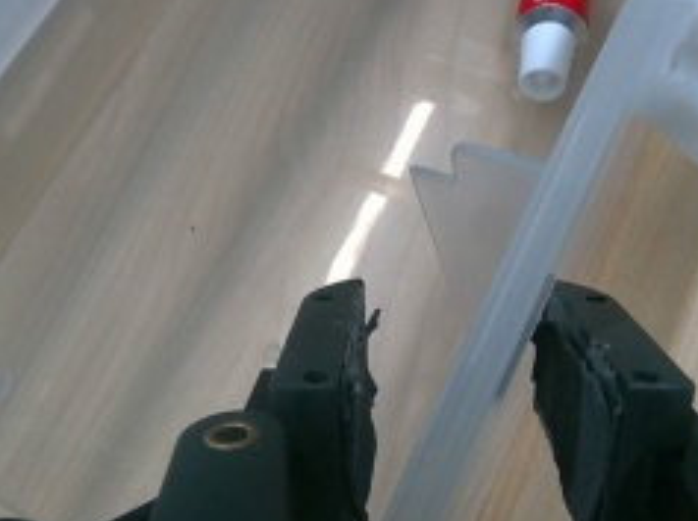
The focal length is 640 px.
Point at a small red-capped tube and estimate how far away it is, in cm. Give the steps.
Position in the image: (546, 45)
Edges: (522, 47), (575, 47)
Apparent size = 575 − 522 = 53 px
Real size ≈ 1.4 cm
Distance = focal length × real size ÷ apparent size = 640 × 1.4 ÷ 53 = 16.9 cm
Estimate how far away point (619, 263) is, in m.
0.171
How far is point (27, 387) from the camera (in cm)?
19.2
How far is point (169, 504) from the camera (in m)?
0.063
